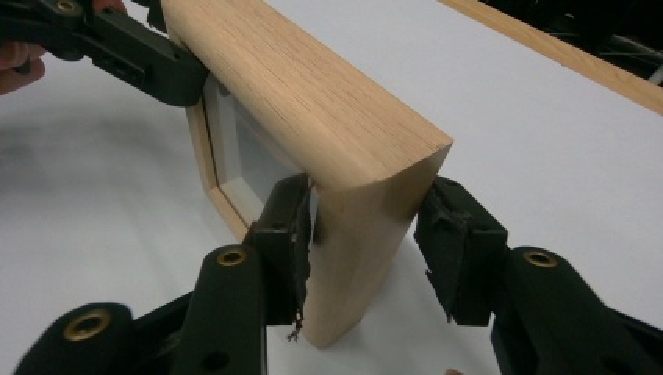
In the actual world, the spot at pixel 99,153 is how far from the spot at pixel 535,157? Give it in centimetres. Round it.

31 cm

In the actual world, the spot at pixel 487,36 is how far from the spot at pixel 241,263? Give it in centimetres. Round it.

39 cm

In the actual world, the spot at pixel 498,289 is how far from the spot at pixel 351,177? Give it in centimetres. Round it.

4 cm

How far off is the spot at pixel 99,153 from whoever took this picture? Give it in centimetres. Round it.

23 cm

